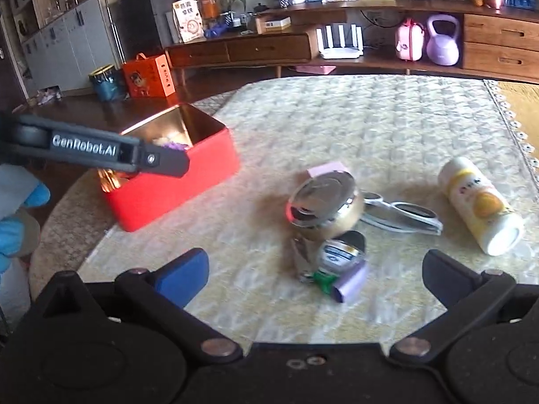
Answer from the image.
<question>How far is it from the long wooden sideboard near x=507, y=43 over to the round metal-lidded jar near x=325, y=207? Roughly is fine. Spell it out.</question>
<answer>one hundred fifty-three centimetres</answer>
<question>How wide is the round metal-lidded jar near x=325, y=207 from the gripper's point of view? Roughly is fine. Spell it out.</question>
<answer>seven centimetres</answer>
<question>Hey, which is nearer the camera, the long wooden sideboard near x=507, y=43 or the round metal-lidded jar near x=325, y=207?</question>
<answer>the round metal-lidded jar</answer>
